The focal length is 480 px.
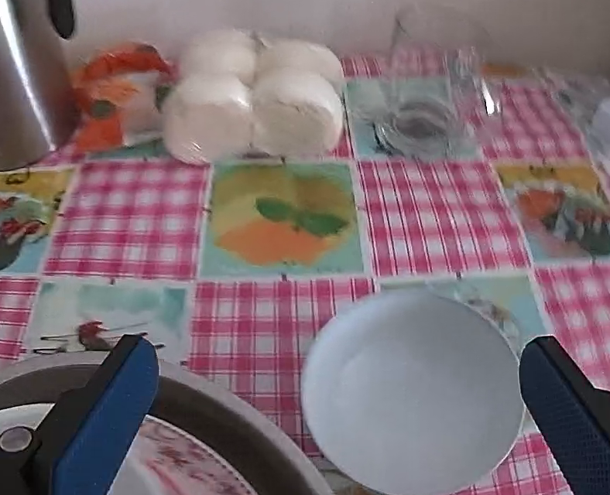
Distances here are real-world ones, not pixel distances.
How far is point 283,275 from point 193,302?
6.5 centimetres

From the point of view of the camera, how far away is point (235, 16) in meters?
0.507

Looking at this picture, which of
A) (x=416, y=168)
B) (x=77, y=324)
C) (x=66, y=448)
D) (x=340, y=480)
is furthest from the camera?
(x=416, y=168)

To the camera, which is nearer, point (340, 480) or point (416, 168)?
point (340, 480)

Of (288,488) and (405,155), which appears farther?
(405,155)

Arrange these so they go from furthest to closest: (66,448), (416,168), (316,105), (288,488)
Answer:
(416,168) > (316,105) > (288,488) > (66,448)

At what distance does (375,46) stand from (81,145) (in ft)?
1.205

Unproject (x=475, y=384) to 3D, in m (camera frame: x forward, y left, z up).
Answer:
(0.246, -0.094, -0.078)

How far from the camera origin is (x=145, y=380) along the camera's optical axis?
0.353 ft

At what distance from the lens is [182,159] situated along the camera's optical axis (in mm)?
387

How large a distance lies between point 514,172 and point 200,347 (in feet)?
1.010

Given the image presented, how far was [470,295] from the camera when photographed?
1.054 feet

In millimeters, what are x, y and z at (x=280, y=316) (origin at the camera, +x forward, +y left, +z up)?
(312, 16, -46)

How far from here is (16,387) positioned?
0.672 ft

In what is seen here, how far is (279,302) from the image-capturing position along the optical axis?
0.319 meters

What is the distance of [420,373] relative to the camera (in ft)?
0.851

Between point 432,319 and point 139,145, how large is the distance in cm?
30.5

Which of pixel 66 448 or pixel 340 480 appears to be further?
pixel 340 480

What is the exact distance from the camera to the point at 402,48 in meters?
0.346

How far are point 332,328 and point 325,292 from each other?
2.99 inches

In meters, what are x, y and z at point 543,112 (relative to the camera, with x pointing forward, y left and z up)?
(0.460, -0.261, 0.146)

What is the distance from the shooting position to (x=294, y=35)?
0.531m

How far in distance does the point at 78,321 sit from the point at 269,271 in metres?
0.141
